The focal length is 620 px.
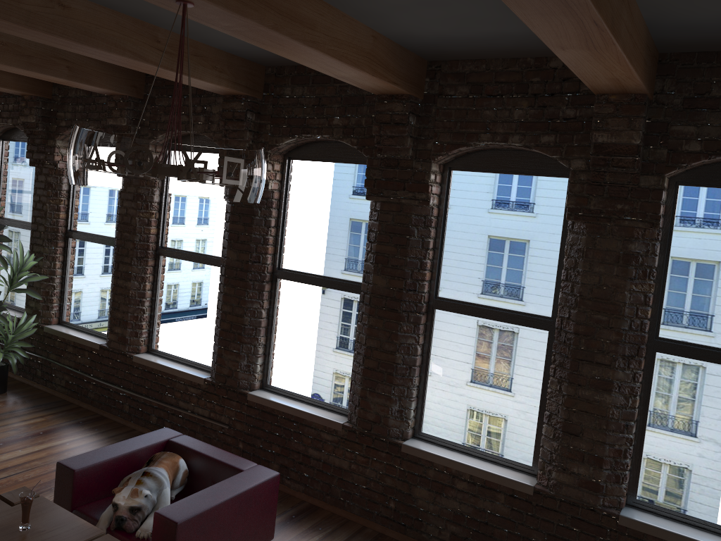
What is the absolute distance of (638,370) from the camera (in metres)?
3.72

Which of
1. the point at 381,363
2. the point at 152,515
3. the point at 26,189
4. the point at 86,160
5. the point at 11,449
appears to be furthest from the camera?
the point at 26,189

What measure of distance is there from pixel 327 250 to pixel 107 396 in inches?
115

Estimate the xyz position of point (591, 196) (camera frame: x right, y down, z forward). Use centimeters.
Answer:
(139, -27, 376)

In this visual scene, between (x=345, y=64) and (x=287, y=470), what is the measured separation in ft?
10.7

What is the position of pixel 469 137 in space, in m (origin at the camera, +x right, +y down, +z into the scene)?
(0.73, -0.69, 4.16)

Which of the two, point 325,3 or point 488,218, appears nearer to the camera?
point 325,3

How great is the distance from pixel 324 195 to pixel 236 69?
3.91 ft

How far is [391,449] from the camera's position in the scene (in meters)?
4.51

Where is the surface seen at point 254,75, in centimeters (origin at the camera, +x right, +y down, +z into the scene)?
(-85, -133, 499)

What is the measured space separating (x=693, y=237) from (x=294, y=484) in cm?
342

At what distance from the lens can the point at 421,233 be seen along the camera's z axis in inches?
175

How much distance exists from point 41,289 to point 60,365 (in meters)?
0.88

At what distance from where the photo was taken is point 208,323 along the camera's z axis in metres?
5.71

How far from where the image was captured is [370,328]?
4607 mm

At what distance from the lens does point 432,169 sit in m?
4.33

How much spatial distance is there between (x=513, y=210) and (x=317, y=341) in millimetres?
1911

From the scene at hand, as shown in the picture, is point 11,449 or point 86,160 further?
point 11,449

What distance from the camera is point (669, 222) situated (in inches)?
146

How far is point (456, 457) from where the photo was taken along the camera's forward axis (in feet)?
14.1

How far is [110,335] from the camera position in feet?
20.2

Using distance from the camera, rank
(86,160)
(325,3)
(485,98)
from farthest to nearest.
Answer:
1. (485,98)
2. (325,3)
3. (86,160)

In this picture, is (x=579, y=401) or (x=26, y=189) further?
(x=26, y=189)
